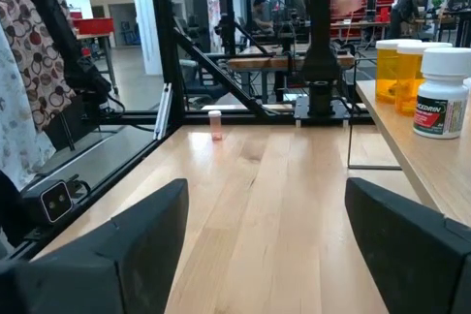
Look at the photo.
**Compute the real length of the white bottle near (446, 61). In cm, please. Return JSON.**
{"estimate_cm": 6.8}

